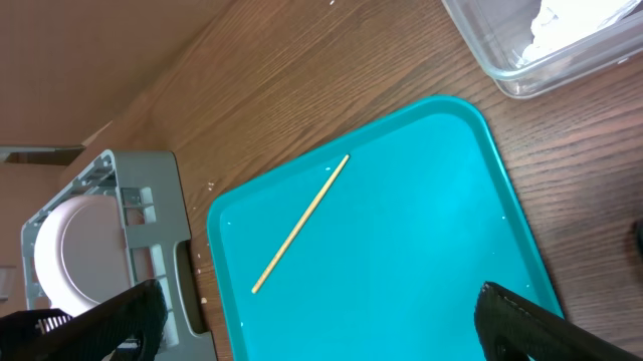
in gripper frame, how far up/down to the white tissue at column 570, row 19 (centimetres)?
It's 8.0 centimetres up in the gripper's frame.
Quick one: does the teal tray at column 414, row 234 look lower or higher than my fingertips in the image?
The teal tray at column 414, row 234 is higher in the image.
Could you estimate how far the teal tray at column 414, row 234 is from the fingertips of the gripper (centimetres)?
Something like 26.5 centimetres.
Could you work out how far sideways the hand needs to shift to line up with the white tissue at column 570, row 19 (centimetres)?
Estimate: 18.7 centimetres right.
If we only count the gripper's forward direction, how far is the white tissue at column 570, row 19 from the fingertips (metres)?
0.200 metres along the approach axis.
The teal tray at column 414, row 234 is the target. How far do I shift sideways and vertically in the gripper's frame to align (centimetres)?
Move 9.8 centimetres right and 12.2 centimetres down.
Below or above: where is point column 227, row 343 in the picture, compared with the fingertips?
In the picture, point column 227, row 343 is below the fingertips.
